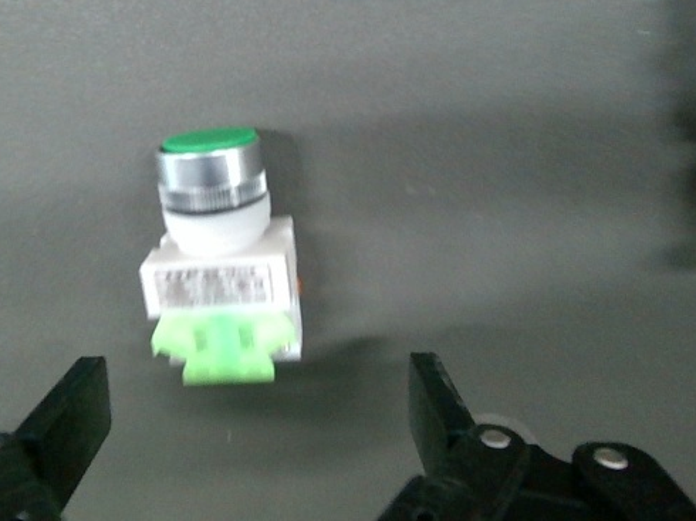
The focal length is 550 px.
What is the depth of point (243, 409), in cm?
17.8
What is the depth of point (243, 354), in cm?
14.1
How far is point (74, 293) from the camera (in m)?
0.17
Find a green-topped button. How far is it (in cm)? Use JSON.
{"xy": [213, 138], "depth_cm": 14.1}
